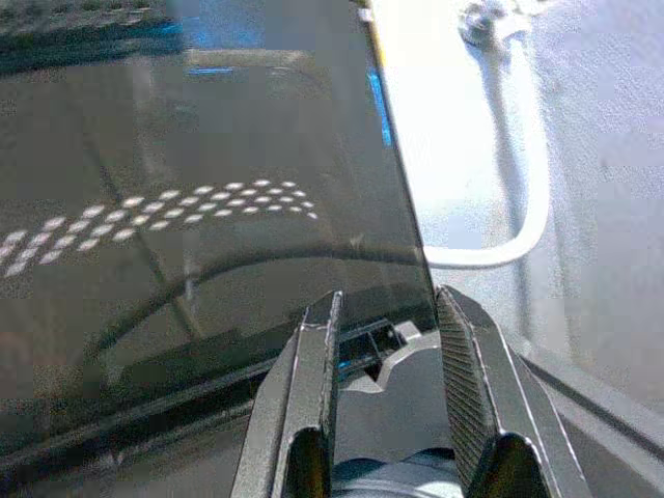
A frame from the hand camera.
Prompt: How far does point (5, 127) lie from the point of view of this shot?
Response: Approximately 21.4 centimetres.

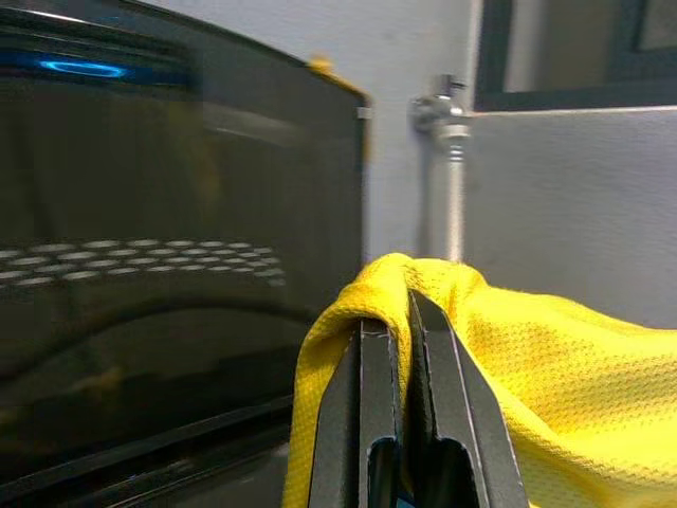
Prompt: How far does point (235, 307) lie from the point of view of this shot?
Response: Approximately 31.9 centimetres.

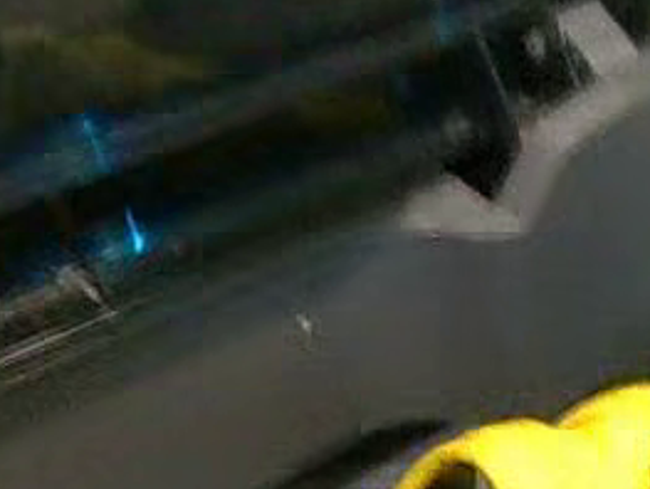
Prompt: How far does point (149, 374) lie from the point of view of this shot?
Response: Approximately 19.5 centimetres.

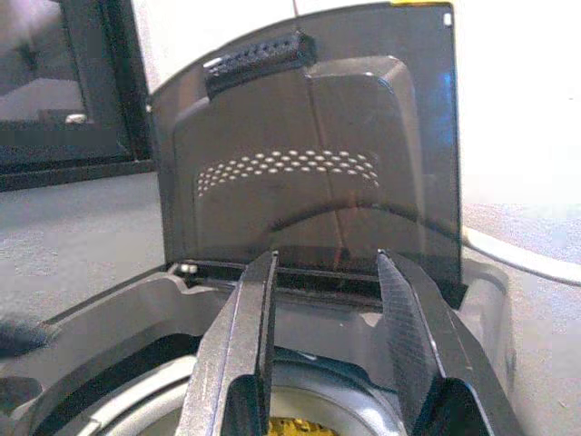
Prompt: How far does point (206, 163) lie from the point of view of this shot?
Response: Approximately 49.2 centimetres.

